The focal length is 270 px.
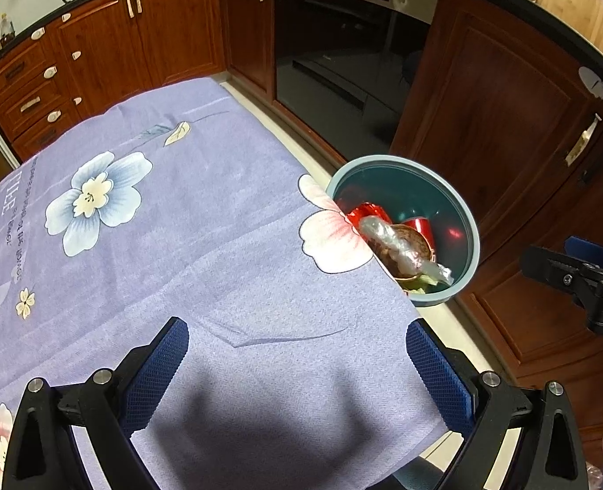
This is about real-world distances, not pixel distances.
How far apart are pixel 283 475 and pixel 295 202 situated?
9.52 inches

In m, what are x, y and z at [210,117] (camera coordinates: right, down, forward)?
(-0.127, -0.180, 0.337)

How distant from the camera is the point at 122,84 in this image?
0.935 meters

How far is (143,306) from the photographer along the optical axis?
0.662 ft

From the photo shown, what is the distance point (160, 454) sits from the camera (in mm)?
141

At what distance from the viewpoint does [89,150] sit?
11.98 inches

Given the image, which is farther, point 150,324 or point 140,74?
point 140,74

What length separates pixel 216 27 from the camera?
0.983m

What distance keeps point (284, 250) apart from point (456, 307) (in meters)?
0.720

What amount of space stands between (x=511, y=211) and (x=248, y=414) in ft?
1.831

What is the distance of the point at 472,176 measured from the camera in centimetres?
47.5

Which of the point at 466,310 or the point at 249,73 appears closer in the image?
the point at 466,310

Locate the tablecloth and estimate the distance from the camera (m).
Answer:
[224,225], 0.248 m

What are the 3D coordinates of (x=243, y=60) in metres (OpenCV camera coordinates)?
(-0.270, -0.869, 1.045)

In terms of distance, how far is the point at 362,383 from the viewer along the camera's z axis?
18.5cm

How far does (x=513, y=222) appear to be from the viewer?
1.396 feet

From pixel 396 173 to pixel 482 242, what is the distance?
306 millimetres

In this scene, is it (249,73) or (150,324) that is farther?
(249,73)
